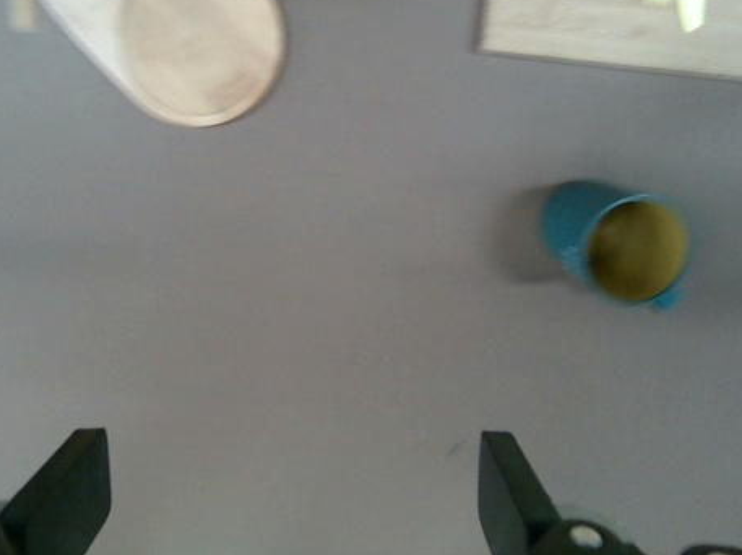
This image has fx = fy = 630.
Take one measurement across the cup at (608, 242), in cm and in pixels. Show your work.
True size ≈ 10.9 cm
Edges: (543, 227), (687, 260)
Size in the image = sqrt((687 - 543)^2 + (260 - 227)^2) = 148 px
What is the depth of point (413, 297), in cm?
55.6
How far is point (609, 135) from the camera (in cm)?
52.6
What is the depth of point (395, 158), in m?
0.528
